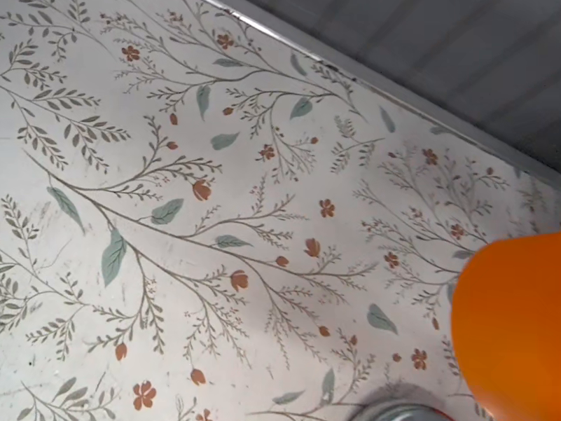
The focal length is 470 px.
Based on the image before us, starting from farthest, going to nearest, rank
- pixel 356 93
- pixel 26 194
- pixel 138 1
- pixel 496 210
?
1. pixel 496 210
2. pixel 356 93
3. pixel 138 1
4. pixel 26 194

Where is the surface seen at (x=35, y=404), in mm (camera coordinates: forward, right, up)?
(281, -154, -114)

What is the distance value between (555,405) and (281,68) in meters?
0.347

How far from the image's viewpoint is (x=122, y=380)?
1.011 ft

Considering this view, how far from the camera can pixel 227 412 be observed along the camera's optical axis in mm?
333

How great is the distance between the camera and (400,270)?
444 millimetres

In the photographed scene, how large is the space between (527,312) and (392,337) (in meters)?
0.230

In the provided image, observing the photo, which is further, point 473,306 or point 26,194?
point 26,194

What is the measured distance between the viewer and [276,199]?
40.9 centimetres

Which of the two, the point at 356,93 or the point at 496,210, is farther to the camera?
the point at 496,210

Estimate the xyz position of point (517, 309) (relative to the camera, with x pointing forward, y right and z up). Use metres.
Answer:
(0.201, 0.092, -0.036)

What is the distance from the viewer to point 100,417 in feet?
0.970

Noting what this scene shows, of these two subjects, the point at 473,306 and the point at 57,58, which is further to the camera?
the point at 57,58

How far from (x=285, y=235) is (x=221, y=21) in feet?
0.666

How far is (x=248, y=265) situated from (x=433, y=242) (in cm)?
19.6

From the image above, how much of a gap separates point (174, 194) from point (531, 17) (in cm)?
36.2

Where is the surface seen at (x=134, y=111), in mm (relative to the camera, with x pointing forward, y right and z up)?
(374, -122, 76)

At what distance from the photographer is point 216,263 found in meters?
0.366

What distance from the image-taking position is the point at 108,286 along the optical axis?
32.3cm

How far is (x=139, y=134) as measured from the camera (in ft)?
1.217

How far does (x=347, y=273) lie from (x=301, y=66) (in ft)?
0.639

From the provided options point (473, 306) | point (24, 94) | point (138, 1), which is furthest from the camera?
point (138, 1)

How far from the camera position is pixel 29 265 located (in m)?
0.303
